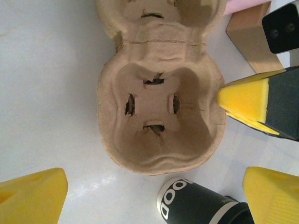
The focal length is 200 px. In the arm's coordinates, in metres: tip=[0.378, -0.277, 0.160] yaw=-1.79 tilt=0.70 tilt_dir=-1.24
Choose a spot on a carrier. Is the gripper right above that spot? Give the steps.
Carrier: pixel (161, 120)
Spot straight below the gripper: (104, 144)
Error right in the picture ~ 0.072 m
Error up in the picture ~ 0.007 m
Picture right, in the arm's axes = (cos(yaw), sin(yaw)) = (cos(-1.79), sin(-1.79)) = (-0.217, -0.976)
Picture up, in the arm's axes = (-sin(yaw), cos(yaw)) = (0.976, -0.217)
Move = error right * picture right + error up * picture up = 0.072 * (-0.217, -0.976) + 0.007 * (0.976, -0.217) = (-0.009, -0.072) m
New position = tip + move = (0.378, -0.277) + (-0.009, -0.072) = (0.369, -0.349) m
Distance to move = sqrt((-0.009)**2 + (-0.072)**2) = 0.073 m
Lined up (within 0.02 m)? 0.073 >= 0.02, so no
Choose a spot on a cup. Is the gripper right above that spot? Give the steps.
Cup: pixel (196, 204)
Spot straight below the gripper: (104, 144)
Error right in the picture ~ 0.113 m
Error up in the picture ~ -0.098 m
Picture right, in the arm's axes = (cos(yaw), sin(yaw)) = (cos(-1.79), sin(-1.79)) = (-0.217, -0.976)
Picture up, in the arm's axes = (-sin(yaw), cos(yaw)) = (0.976, -0.217)
Move = error right * picture right + error up * picture up = 0.113 * (-0.217, -0.976) + (-0.098) * (0.976, -0.217) = (-0.120, -0.089) m
New position = tip + move = (0.378, -0.277) + (-0.120, -0.089) = (0.258, -0.366) m
Distance to move = sqrt((-0.120)**2 + (-0.089)**2) = 0.149 m
Lined up (within 0.02 m)? 0.149 >= 0.02, so no
